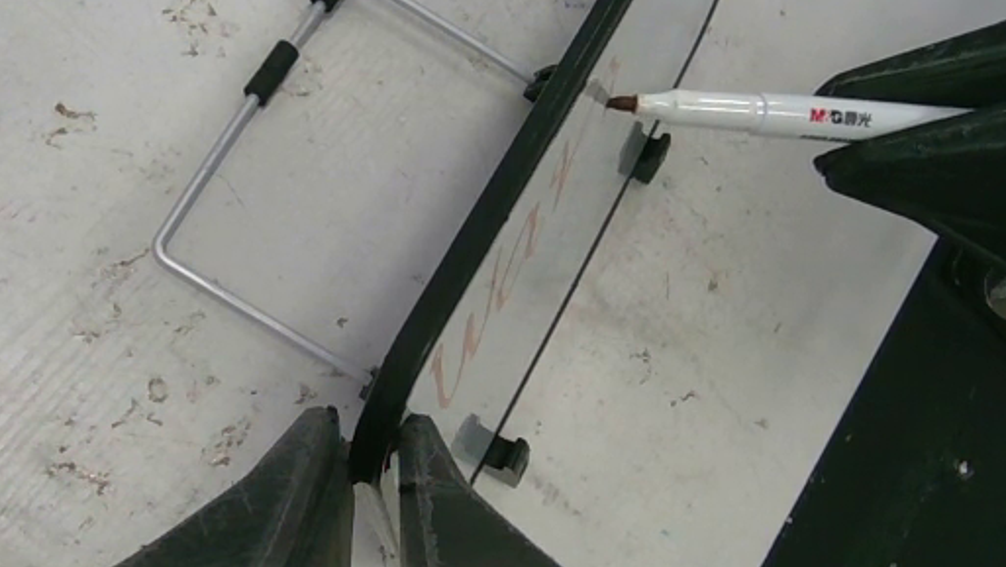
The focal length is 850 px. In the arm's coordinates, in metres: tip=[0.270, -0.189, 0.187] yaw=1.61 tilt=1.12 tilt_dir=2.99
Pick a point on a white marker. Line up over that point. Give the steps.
White marker: at (775, 116)
Spot straight below the gripper: (216, 468)
Error right in the image ≈ 0.096 m
Error up in the image ≈ 0.074 m
Image right, in the arm's axes = (cos(yaw), sin(yaw)) = (cos(1.61), sin(1.61)) = (-0.039, 0.999)
Image up, in the arm's axes = (-sin(yaw), cos(yaw)) = (-0.999, -0.039)
Move = error right × image right + error up × image up = 0.096 × (-0.039, 0.999) + 0.074 × (-0.999, -0.039) = (-0.078, 0.093) m
New position = tip + move = (0.270, -0.189) + (-0.078, 0.093) = (0.192, -0.096) m
Distance to move = √((-0.078)² + 0.093²) = 0.121 m
Lined up before the move (within 0.02 m)? 0.121 ≥ 0.02, so no
